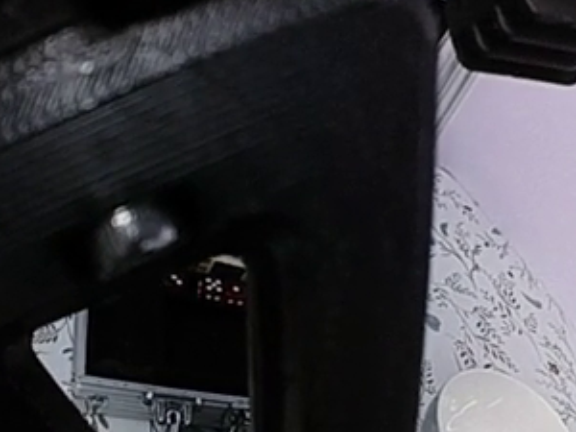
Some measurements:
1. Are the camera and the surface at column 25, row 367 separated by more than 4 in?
No.
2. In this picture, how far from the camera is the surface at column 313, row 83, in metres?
0.041 m.
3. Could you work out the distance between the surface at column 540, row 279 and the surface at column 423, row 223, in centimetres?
69.4 cm.
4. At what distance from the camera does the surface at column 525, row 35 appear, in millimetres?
79 mm.
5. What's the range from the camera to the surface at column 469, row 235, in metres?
0.687 m.
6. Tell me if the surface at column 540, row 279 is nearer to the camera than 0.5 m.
No.
